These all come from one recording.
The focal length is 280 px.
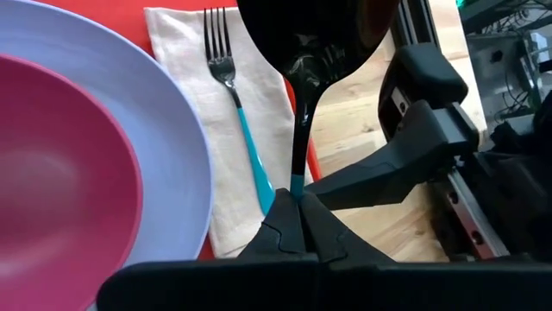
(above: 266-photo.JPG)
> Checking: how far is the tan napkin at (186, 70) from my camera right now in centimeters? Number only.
25.2
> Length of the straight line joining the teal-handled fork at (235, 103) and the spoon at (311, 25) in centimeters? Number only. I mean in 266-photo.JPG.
18.5
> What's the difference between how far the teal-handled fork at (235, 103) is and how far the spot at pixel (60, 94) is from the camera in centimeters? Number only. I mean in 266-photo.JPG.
11.8
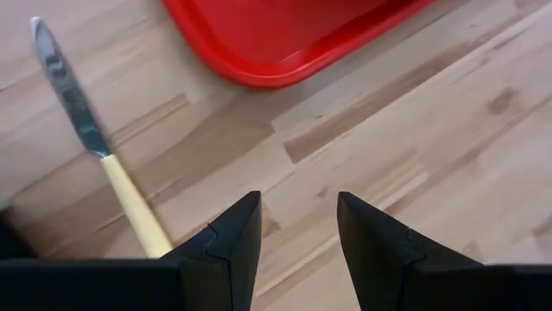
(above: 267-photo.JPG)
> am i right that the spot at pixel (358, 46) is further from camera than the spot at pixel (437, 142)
No
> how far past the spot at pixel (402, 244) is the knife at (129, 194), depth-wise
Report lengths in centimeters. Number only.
15.6
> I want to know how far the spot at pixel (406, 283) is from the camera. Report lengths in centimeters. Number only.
6.0
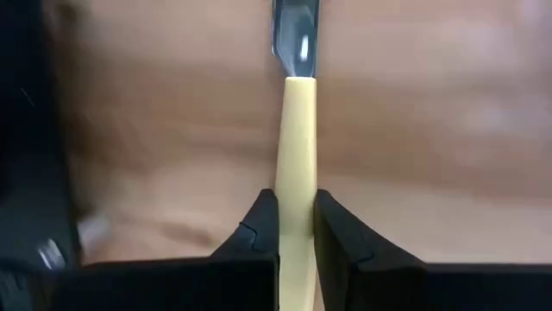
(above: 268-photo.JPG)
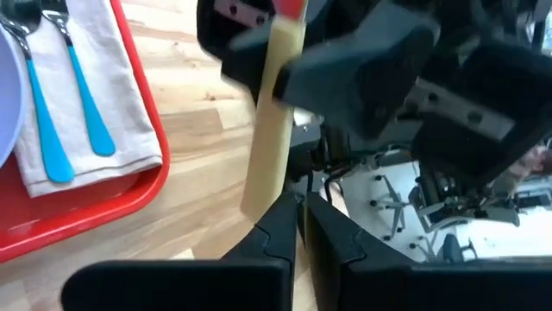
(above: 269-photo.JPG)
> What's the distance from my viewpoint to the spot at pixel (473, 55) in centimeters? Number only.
12.3
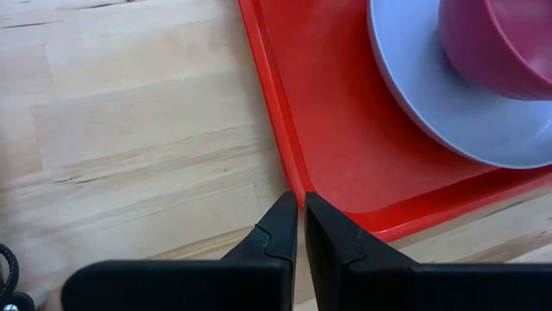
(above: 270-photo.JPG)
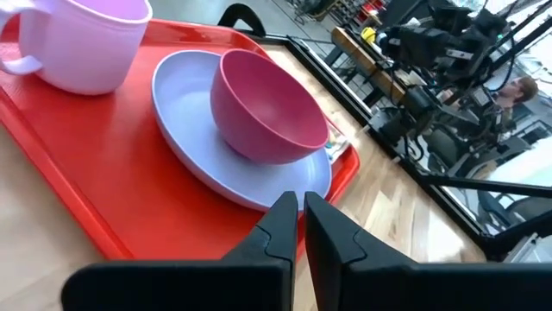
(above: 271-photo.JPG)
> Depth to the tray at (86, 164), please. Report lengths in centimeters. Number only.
21.9
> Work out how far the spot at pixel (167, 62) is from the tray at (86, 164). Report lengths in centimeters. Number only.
14.9
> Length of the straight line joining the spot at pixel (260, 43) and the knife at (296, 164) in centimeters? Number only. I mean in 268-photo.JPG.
4.5
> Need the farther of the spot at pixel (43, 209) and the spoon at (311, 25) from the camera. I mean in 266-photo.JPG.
spot at pixel (43, 209)
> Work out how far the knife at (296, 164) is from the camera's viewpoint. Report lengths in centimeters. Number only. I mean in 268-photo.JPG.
10.0
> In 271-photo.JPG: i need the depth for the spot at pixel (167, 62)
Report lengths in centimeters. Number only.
31.3
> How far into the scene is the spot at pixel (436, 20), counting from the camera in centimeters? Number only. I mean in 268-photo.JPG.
8.6
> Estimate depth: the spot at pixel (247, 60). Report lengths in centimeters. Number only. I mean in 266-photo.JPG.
28.1
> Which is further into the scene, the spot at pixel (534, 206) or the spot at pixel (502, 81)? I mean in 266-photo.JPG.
spot at pixel (502, 81)
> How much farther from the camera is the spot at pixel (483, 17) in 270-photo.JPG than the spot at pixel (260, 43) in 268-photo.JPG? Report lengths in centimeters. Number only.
7.5
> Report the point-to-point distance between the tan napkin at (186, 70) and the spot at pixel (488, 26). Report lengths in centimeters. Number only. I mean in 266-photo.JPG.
236.7
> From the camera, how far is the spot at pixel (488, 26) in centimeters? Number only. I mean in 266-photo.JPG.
187.9
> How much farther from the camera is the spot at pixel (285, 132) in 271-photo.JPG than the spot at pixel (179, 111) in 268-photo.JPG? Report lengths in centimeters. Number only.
25.0
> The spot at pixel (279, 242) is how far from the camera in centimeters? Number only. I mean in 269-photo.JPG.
6.7
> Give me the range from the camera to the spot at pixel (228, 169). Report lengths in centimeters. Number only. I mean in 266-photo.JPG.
26.4
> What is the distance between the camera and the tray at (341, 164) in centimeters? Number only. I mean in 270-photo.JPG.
23.0
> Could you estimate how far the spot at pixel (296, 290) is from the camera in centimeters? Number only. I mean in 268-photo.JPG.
10.5
